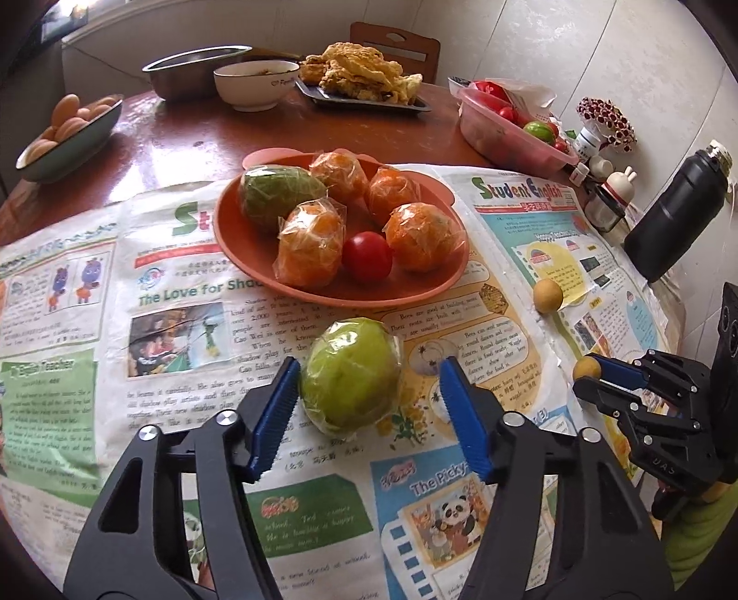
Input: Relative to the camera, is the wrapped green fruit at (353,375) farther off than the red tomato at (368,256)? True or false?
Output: false
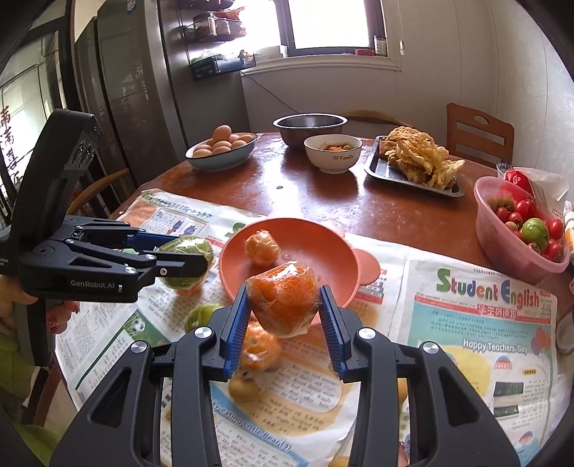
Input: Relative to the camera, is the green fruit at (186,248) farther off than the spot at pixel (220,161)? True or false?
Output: false
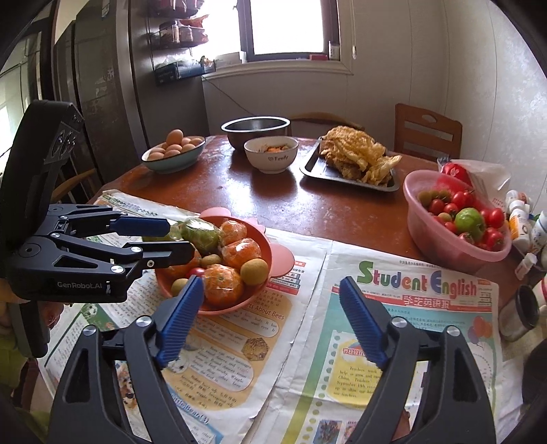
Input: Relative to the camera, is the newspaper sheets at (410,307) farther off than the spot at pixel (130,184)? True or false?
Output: false
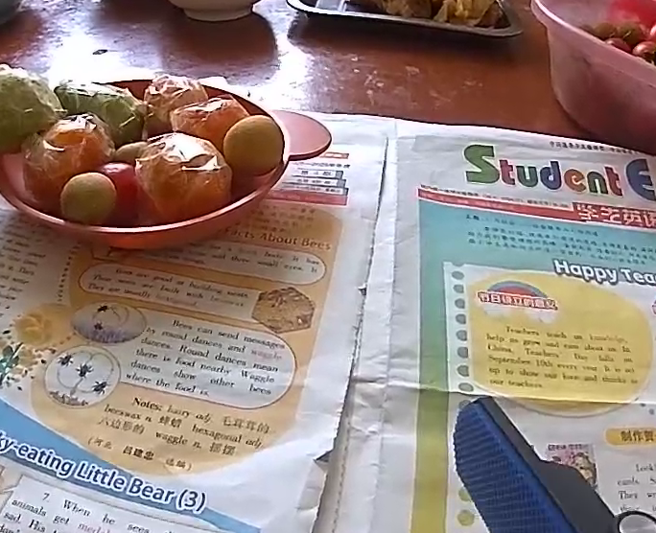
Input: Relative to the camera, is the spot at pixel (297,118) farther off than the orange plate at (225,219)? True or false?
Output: true
